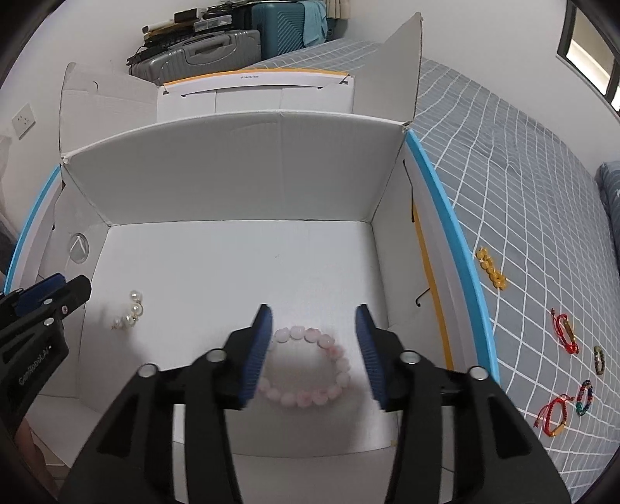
Query: What is the depth value of point (483,280)?
1) 127 millimetres
2) 230 millimetres
3) 759 millimetres
4) 418 millimetres
Result: 2)
Query: point (518,247) further from lens than point (286,282)
1) No
2) Yes
Result: 2)
Query: Could you tell me how far apart point (286,282) and point (483,280) really are?
1) 158 millimetres
2) 223 millimetres
3) 313 millimetres
Result: 2)
Query: Of point (367,351) and point (138,269), is the latter farther from the camera?
1) No
2) Yes
Result: 2)
Query: For this image, determine the depth of point (402,99).
1) 160 millimetres
2) 282 millimetres
Result: 1)
Query: So how far away from us is point (340,368) in this picture?
1) 91 millimetres
2) 331 millimetres
3) 174 millimetres
Result: 3)
Query: In three-dimensional space, how far apart are point (340,368) and point (402,99)?
1) 414 millimetres
2) 226 millimetres
Result: 2)
